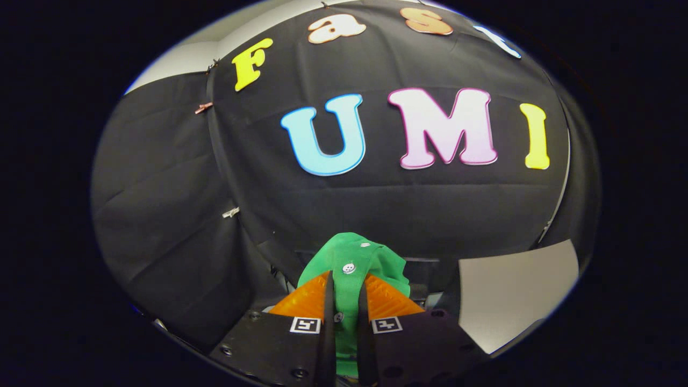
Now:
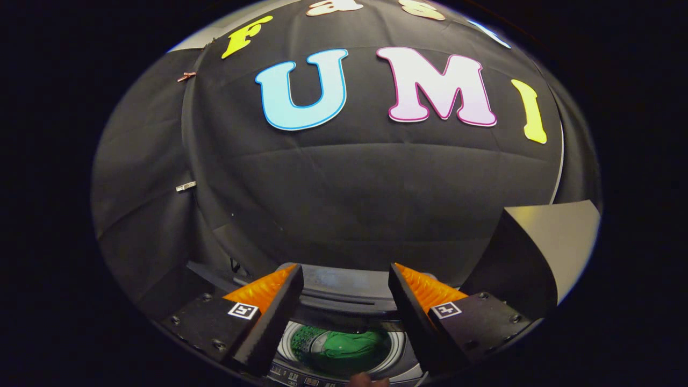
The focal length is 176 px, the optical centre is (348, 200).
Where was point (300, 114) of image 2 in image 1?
[328, 162]
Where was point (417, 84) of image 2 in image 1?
[425, 131]
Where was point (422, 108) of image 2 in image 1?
[429, 155]
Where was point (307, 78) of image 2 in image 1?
[329, 126]
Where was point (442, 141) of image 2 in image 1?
[445, 182]
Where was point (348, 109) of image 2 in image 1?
[367, 159]
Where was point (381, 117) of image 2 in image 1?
[394, 164]
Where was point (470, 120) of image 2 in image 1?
[472, 160]
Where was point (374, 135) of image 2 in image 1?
[389, 180]
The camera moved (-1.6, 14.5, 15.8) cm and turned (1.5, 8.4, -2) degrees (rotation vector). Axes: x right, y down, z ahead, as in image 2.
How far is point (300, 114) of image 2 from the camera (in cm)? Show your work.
Same point in image 1: (328, 162)
Lens distortion: too large to triangulate
Depth ≈ 45.7 cm
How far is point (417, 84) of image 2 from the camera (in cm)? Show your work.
Same point in image 1: (425, 131)
Lens distortion: too large to triangulate
Depth ≈ 36.1 cm
